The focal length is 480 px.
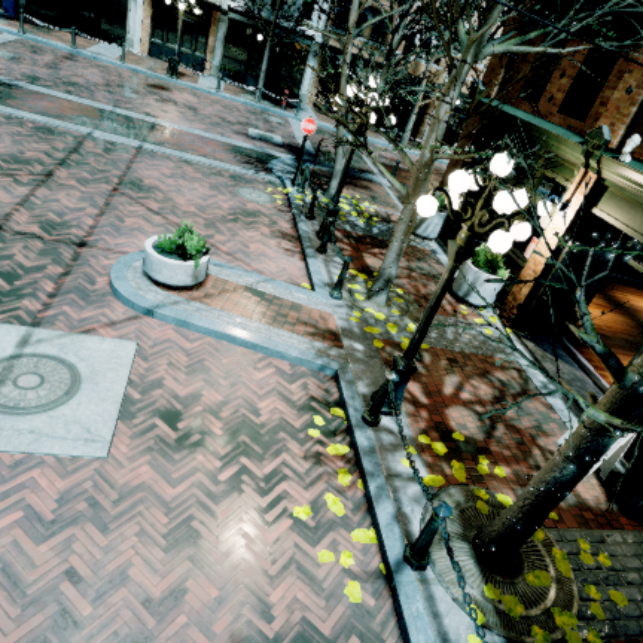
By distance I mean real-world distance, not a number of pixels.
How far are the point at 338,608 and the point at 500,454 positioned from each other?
11.4 ft

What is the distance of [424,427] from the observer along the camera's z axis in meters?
6.79

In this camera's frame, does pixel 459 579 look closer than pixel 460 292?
Yes

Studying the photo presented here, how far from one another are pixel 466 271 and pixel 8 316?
8.57 metres

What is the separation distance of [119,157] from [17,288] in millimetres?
6852

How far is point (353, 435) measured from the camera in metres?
6.26

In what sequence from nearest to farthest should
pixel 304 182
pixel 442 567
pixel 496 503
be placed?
pixel 442 567 → pixel 496 503 → pixel 304 182

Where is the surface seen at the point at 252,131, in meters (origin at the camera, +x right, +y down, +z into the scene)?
(-2.75, -7.62, 19.44)

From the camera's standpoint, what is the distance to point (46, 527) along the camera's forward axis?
433 cm

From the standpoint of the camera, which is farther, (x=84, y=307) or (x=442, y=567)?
(x=84, y=307)

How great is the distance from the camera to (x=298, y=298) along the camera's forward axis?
8.84 metres

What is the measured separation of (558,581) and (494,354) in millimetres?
4696

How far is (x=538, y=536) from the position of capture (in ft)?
18.4

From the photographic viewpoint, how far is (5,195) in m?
9.18

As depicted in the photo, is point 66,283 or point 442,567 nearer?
point 442,567

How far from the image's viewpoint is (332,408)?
6.74 m

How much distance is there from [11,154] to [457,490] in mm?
11454

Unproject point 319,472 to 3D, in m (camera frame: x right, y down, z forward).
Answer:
(-0.02, 1.83, 5.72)

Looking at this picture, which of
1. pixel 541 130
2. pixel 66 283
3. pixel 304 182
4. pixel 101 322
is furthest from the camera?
pixel 304 182

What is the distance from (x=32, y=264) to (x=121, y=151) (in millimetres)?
6637

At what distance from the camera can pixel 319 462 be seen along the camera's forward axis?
585 centimetres

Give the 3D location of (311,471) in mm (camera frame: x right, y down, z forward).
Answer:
(-108, 1804, 5704)

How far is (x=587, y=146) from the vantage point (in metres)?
8.75
